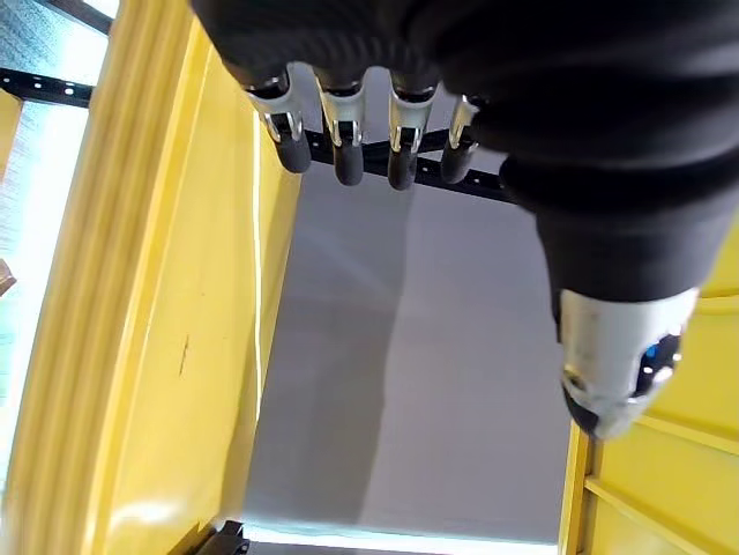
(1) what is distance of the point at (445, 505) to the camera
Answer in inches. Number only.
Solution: 35.3
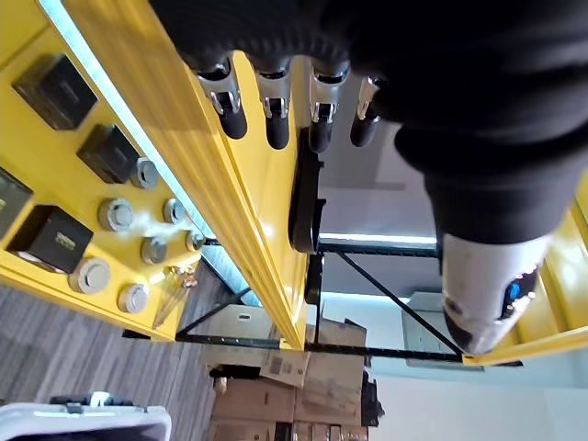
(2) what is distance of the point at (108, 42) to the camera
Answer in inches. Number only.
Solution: 5.3
